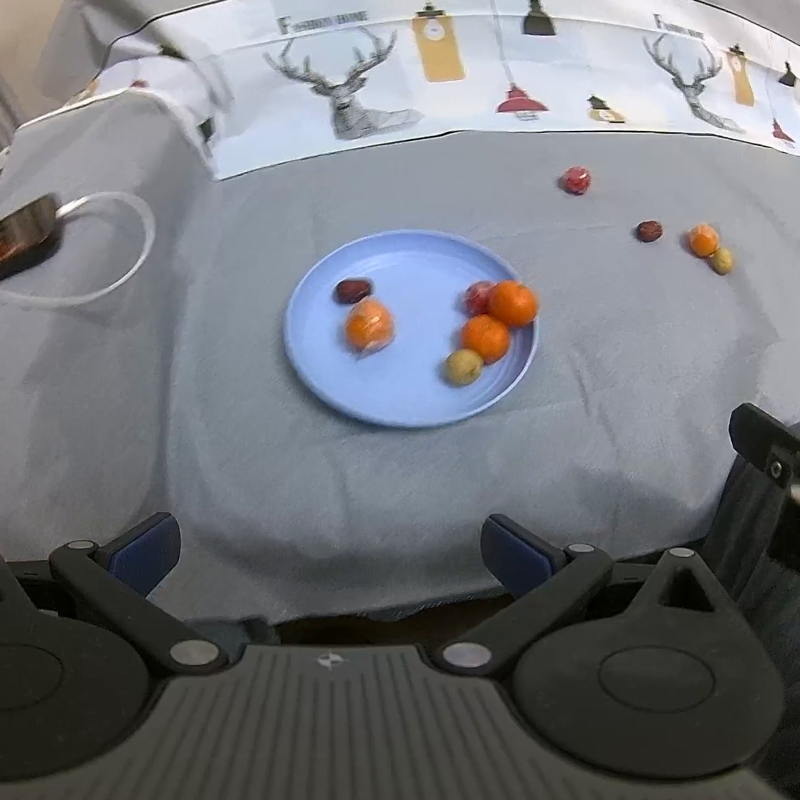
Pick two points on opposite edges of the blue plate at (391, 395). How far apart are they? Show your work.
Real size ≈ 20.0 cm
Edges: (283, 329), (539, 329)
Size in pixels = 539 − 283 = 256 px
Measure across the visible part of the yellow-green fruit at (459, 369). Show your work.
Real size ≈ 3.0 cm
Edges: (447, 382), (476, 353)
Size in pixels = √((476 − 447)² + (382 − 353)²) = 41 px
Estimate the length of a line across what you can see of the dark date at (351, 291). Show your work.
Real size ≈ 3.3 cm
Edges: (333, 292), (372, 290)
Size in pixels = √((372 − 333)² + (292 − 290)²) = 39 px
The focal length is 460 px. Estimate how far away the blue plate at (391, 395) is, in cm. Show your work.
Distance = focal length × real size ÷ size in pixels = 460 × 20.0 ÷ 256 = 35.9 cm
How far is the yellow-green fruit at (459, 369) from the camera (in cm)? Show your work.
Distance = focal length × real size ÷ size in pixels = 460 × 3.0 ÷ 41 = 33.7 cm
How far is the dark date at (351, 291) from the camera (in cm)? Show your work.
Distance = focal length × real size ÷ size in pixels = 460 × 3.3 ÷ 39 = 38.9 cm
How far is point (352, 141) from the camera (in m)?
0.539
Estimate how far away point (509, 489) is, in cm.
29.4
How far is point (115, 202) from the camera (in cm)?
32.2
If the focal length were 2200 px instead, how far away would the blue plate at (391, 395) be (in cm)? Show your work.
Distance = focal length × real size ÷ size in pixels = 2200 × 20.0 ÷ 256 = 171.9 cm
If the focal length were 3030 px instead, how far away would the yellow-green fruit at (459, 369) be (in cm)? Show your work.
Distance = focal length × real size ÷ size in pixels = 3030 × 3.0 ÷ 41 = 221.7 cm
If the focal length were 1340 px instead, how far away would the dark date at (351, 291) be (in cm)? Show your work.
Distance = focal length × real size ÷ size in pixels = 1340 × 3.3 ÷ 39 = 113.4 cm
